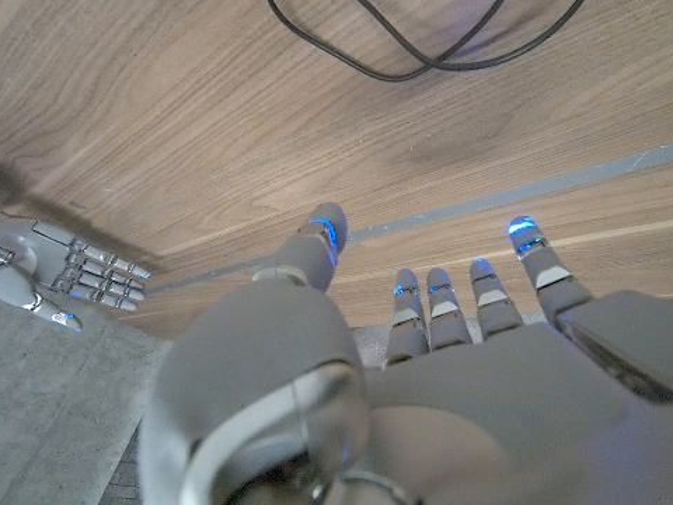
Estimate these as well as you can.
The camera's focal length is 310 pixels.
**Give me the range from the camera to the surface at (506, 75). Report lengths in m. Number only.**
0.246

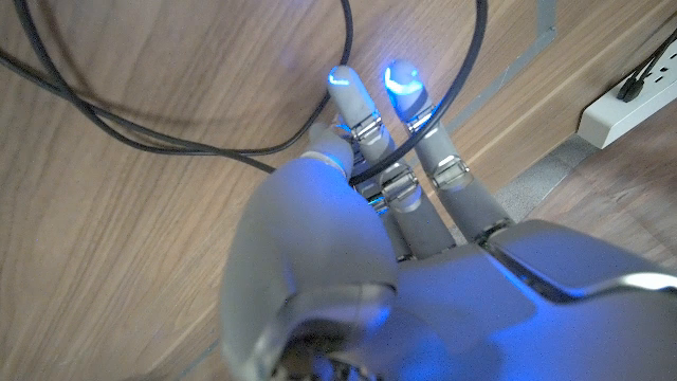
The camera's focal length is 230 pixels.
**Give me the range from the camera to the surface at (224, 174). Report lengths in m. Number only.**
0.204

